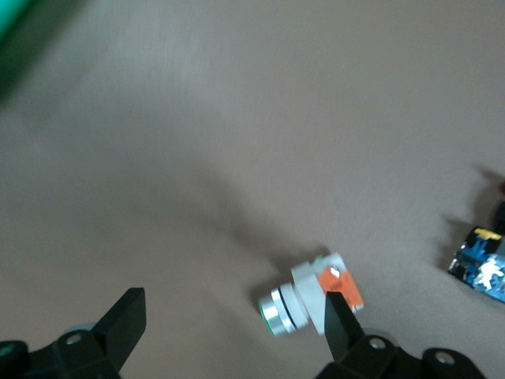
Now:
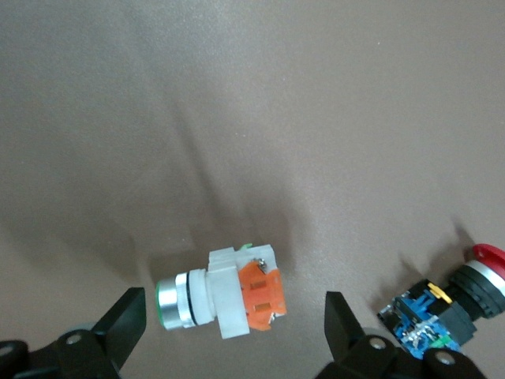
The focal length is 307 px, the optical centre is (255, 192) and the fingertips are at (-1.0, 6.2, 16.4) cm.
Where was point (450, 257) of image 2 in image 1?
[489, 198]
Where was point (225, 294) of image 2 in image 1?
[312, 298]
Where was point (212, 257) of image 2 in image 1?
[294, 272]
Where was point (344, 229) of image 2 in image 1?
[384, 215]
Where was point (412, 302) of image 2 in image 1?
[471, 250]
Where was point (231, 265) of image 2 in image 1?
[311, 275]
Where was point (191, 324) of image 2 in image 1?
[293, 329]
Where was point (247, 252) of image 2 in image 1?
[320, 262]
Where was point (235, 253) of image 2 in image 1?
[311, 264]
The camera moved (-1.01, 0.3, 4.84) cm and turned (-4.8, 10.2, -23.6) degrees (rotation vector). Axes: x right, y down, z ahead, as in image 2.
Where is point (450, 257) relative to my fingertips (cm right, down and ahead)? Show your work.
Match in image 1: (489, 198)
Lens distortion: small
Without the rotation = (489, 198) rotated by (4.8, -10.2, 23.6) degrees = (398, 246)
Shift in x = 398 - 450 = -52 px
Pixels from centre = 398 - 255 = 143 px
Depth = (focal length · move right - pixels from centre · move ahead) / shift = (307 · (-1.01) - 143 · 4.84) / (-52) = (-310.07 - 692.12) / (-52) = -1002.19 / (-52) = 19.3 cm
Right of the camera ≈ 12.5 cm
Down from the camera ≈ 4.1 cm
From the fingertips = (right, down, depth) - fingertips = (12.5, 4.1, 19.3) - (-1.0, 6.2, 16.4) = (13.5, -2.1, 2.9) cm
Between the fingers? no
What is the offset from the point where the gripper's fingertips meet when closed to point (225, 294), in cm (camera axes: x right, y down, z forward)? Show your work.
Match in image 1: (312, 298)
Lens distortion: small
Without the rotation = (312, 298) rotated by (4.8, -10.2, 23.6) degrees = (217, 273)
Shift in y = 273 - 294 = -21 px
Pixels from centre = 273 - 192 = 81 px
Depth = (focal length · move down - pixels from centre · move ahead) / shift = (307 · 0.3 - 81 · 4.84) / (-21) = (92.1 - 392.04) / (-21) = -299.94 / (-21) = 14.3 cm
Right of the camera = (x - centre x) · depth / focal length = (225 - 255) · 14.3 / 307 = -1.4 cm
Down from the camera = (y - centre y) · depth / focal length = (294 - 192) · 14.3 / 307 = 4.8 cm
From the fingertips = (right, down, depth) - fingertips = (-1.4, 4.8, 14.3) - (-1.0, 6.2, 16.4) = (-0.4, -1.4, -2.1) cm
Between the fingers? maybe
